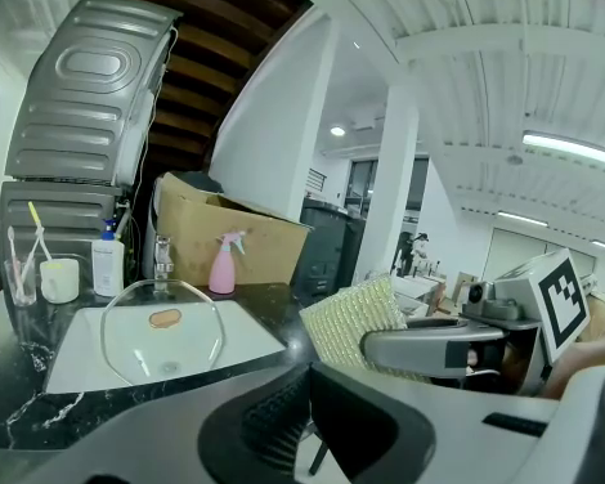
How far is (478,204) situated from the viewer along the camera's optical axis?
4.04 m

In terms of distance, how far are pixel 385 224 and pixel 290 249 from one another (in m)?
1.04

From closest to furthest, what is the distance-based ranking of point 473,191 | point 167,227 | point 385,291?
point 385,291, point 167,227, point 473,191

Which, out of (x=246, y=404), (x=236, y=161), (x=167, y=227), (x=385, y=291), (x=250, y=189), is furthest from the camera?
(x=236, y=161)

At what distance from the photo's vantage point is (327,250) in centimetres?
151.8

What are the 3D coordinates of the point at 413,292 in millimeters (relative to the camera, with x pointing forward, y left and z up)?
(1659, -1067, -463)

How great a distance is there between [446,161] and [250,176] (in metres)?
3.43

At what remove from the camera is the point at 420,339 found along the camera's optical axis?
0.367 ft

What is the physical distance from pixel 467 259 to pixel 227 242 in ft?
21.03

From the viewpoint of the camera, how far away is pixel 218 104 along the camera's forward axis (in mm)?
1705

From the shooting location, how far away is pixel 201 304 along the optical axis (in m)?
0.51

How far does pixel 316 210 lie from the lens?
1382 millimetres

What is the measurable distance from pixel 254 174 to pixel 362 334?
146.5cm

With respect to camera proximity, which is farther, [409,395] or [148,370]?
[148,370]

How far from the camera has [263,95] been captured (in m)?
1.52

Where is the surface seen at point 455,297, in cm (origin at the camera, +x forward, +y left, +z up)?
(446.8, -429.7, -145.0)

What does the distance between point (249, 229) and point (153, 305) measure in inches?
15.26

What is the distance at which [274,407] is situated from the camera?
0.210ft

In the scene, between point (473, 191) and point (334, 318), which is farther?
point (473, 191)

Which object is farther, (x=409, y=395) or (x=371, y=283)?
(x=371, y=283)

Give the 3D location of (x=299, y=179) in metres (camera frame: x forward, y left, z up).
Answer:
(1.099, 0.018, 0.356)

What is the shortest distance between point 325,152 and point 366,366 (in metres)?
6.83

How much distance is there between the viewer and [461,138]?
7.359 ft
